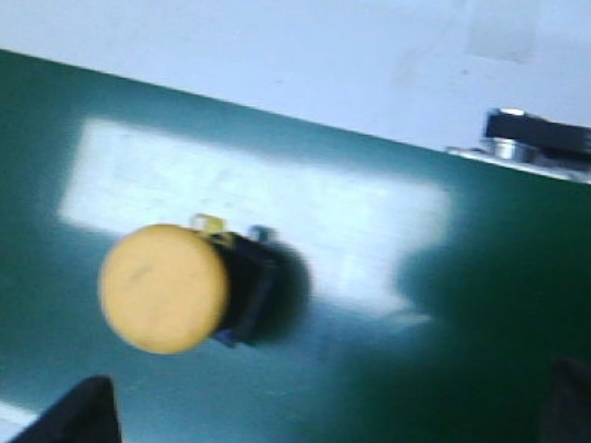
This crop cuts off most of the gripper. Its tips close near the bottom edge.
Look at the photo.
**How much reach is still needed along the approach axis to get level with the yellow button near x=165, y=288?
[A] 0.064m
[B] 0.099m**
[A] 0.064m

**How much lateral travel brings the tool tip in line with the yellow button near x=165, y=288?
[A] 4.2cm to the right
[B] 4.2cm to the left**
[B] 4.2cm to the left

